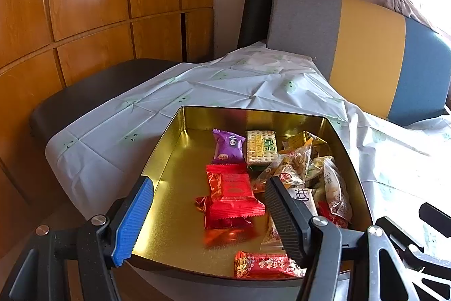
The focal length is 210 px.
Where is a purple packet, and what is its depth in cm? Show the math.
Pixel: (229, 145)
Edges: (215, 146), (242, 146)
Size in pixels = 242 - 215 = 27 px
True size ≈ 4.2 cm
Distance from the camera = focal length * true size / size in pixels = 210 * 4.2 / 27 = 32.7 cm
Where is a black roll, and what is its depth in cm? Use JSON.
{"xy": [257, 5], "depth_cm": 104.0}
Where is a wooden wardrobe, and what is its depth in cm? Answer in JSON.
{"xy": [45, 22], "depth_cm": 48.7}
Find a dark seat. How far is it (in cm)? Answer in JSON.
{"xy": [95, 90], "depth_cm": 58.4}
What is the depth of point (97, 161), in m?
0.324
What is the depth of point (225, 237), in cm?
21.8
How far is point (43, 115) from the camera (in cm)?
47.2
